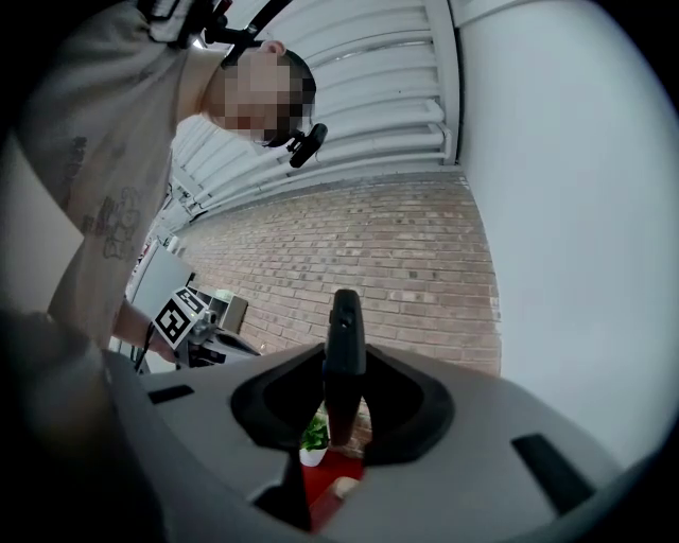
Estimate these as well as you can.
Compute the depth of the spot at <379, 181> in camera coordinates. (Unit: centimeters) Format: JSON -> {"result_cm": 123.5}
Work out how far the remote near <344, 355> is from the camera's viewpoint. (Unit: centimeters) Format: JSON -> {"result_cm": 6.7}
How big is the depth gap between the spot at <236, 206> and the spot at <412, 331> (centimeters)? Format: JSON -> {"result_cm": 141.8}
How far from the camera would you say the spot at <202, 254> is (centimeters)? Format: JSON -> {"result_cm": 174.8}
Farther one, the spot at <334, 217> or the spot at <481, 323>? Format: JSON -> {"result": "spot at <334, 217>"}
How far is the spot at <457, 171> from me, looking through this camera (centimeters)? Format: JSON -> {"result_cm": 103.6}
